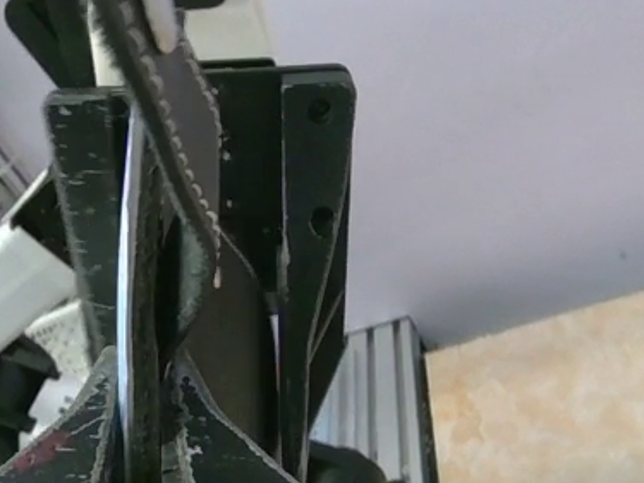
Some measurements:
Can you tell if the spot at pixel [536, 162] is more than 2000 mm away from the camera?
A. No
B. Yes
A
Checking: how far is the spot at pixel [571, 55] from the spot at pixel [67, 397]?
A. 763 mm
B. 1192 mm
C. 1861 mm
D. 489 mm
D
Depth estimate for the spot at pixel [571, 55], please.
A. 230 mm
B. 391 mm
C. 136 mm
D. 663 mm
D
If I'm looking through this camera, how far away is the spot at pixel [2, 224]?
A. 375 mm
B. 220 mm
A
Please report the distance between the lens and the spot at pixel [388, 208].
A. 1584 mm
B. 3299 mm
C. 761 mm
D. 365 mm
C
